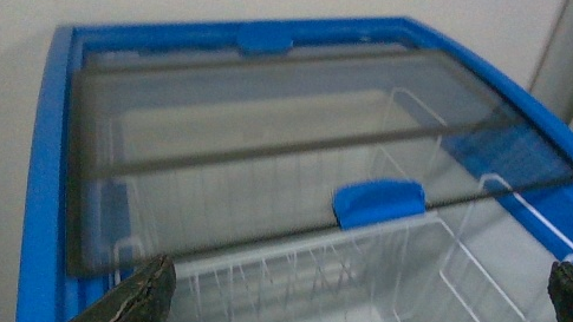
Q: Which side would I find the fridge @ (364, 204) on relative to my fingers, left or right?
A: right
Q: please estimate depth for the fridge @ (364, 204)
No need to be exact.
A: ~385mm
